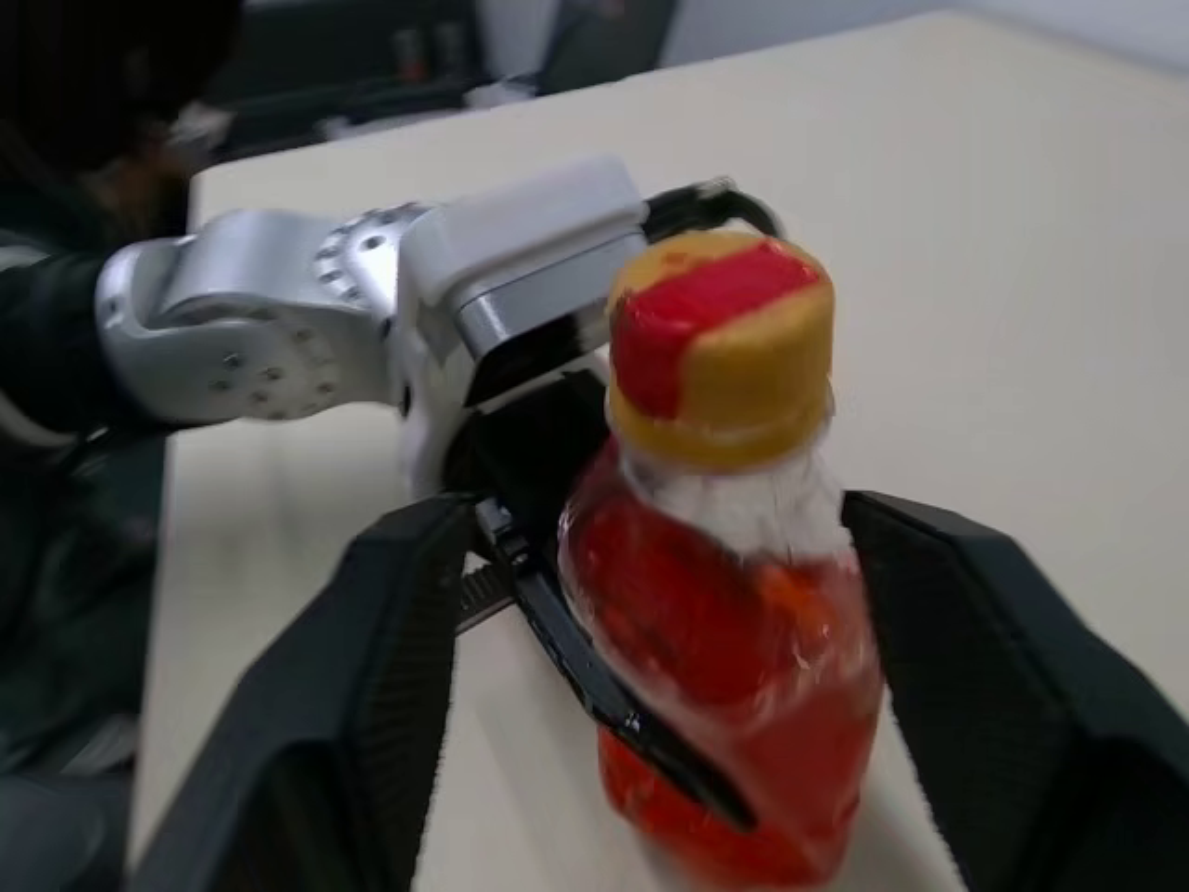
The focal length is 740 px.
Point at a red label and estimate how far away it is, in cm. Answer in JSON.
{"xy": [658, 320], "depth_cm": 8.7}
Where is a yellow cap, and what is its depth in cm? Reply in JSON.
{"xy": [719, 314], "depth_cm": 8.5}
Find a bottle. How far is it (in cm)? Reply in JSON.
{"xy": [740, 651], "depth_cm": 11.3}
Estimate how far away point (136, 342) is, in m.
0.24
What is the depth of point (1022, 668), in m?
0.07
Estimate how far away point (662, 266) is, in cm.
9.4
